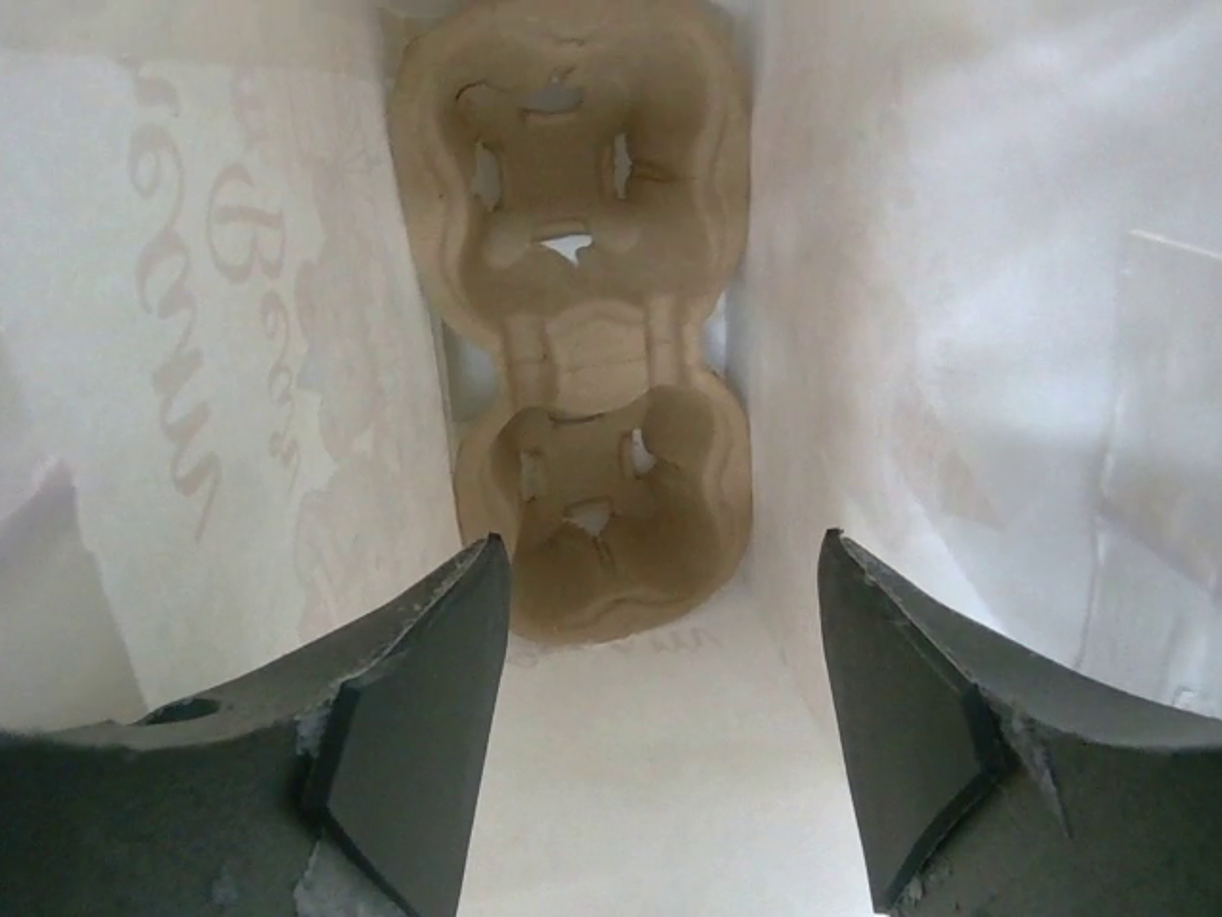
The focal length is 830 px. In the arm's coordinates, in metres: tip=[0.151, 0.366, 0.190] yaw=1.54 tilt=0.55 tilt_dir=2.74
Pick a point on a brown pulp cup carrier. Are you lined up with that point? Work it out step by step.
Brown pulp cup carrier: at (548, 86)
Where the gripper would land: (579, 369)
Error right in the picture ≈ -0.006 m
Error up in the picture ≈ 0.084 m
Picture right, in the arm's axes = (cos(yaw), sin(yaw)) = (cos(1.54), sin(1.54)) = (0.031, 1.000)
Picture up, in the arm's axes = (-sin(yaw), cos(yaw)) = (-1.000, 0.031)
Move = error right · picture right + error up · picture up = -0.006 · (0.031, 1.000) + 0.084 · (-1.000, 0.031) = (-0.084, -0.003) m
New position = tip + move = (0.151, 0.366) + (-0.084, -0.003) = (0.067, 0.363) m
Distance to move = √((-0.084)² + (-0.003)²) = 0.084 m
Lined up (within 0.02 m)? 0.084 ≥ 0.02, so no
